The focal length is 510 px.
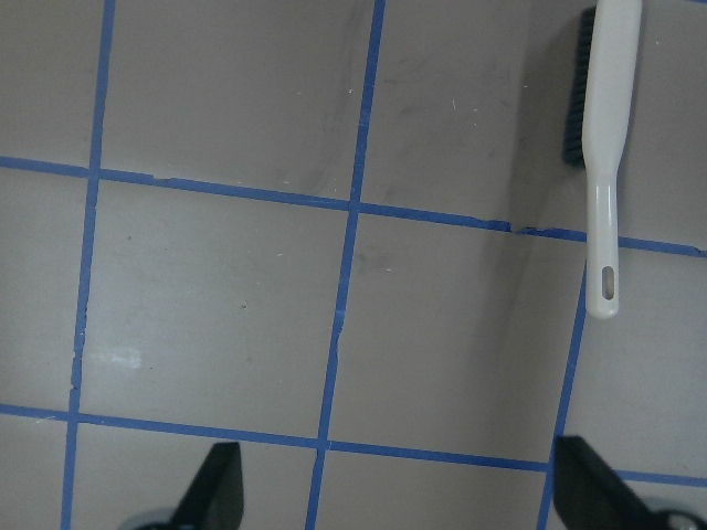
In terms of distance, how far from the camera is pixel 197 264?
48.8 centimetres

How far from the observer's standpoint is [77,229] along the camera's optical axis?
0.480m

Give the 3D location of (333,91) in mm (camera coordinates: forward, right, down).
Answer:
(476, -20, -164)

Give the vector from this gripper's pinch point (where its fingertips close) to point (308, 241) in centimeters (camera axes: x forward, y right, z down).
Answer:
(33.0, -5.6, -8.2)

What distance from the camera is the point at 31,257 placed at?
48.1 cm

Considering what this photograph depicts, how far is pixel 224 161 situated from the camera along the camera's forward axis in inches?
18.85

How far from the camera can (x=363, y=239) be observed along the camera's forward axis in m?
0.492

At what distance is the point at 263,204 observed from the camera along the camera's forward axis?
0.485 m

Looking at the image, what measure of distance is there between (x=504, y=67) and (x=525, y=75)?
0.021 m

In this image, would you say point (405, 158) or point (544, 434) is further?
point (544, 434)

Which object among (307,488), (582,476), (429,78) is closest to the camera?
(582,476)

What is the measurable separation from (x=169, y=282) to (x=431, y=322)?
256 mm

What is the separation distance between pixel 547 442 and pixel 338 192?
33.0 centimetres

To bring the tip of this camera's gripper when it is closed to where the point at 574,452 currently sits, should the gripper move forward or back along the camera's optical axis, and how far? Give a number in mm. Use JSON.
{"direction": "back", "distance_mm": 27}

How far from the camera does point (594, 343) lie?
0.514 metres

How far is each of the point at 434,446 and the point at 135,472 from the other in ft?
0.986

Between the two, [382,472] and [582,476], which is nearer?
[582,476]

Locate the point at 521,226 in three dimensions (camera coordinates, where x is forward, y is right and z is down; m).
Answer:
(0.498, 0.162, -0.039)

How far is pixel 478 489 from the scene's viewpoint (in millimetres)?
526

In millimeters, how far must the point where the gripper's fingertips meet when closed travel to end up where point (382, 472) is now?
390

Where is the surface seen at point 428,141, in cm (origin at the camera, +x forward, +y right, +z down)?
(48.5, 6.9, -11.8)

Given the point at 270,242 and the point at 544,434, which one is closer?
the point at 270,242

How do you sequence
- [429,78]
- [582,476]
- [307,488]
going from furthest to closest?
[307,488] → [429,78] → [582,476]

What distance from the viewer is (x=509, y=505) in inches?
20.86

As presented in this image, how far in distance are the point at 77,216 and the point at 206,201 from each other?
12.0 cm

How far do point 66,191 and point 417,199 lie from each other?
328 millimetres

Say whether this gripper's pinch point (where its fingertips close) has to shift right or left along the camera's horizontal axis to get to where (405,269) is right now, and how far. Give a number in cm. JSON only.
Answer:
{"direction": "right", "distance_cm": 3.7}
